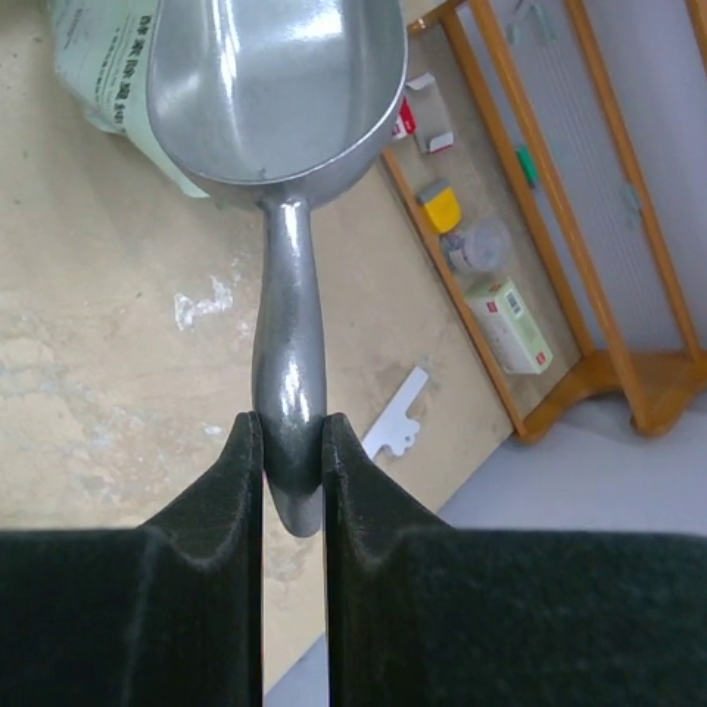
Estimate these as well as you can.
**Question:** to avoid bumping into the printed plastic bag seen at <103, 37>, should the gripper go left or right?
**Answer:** Right.

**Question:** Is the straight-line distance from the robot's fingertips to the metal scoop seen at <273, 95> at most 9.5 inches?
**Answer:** Yes.

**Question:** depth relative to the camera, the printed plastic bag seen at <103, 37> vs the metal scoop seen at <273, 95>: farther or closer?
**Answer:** Farther.

